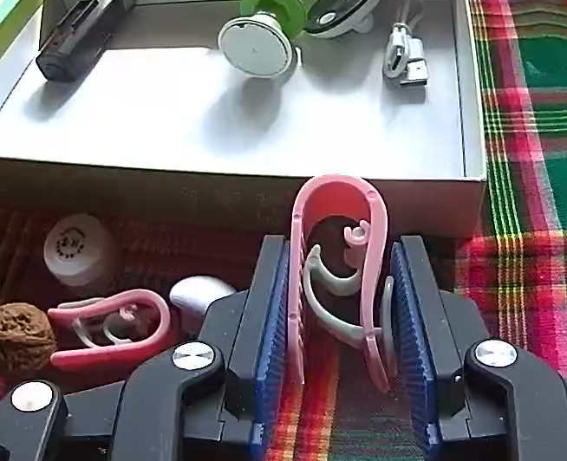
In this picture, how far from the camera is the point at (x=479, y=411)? 3.0 inches, roughly.
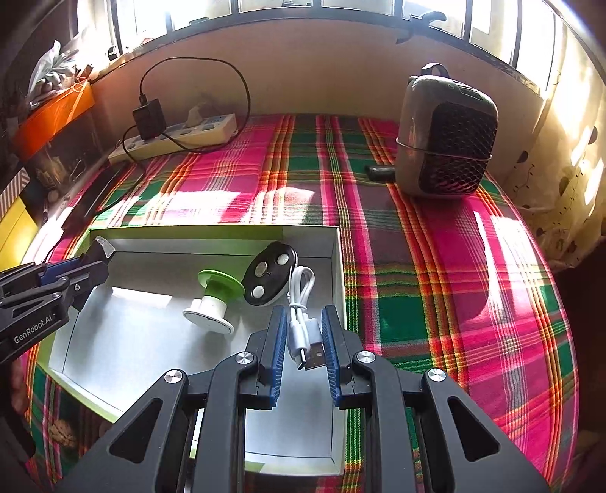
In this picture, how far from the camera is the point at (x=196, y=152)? 11.9 inches, roughly.
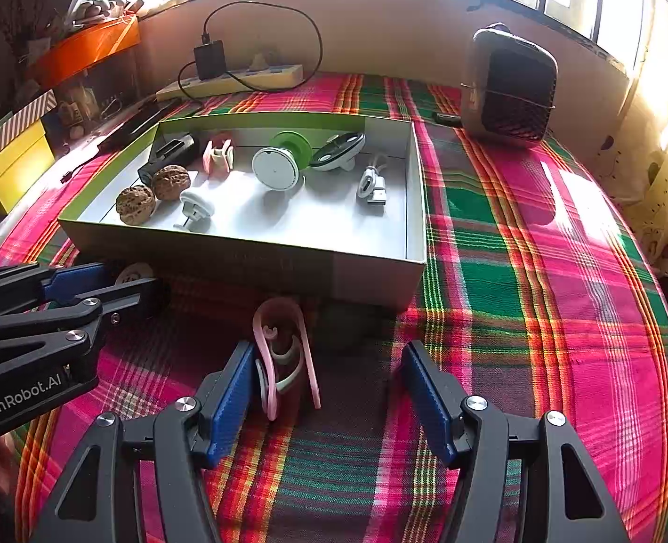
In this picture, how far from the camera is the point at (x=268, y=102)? 12.9 inches, roughly.
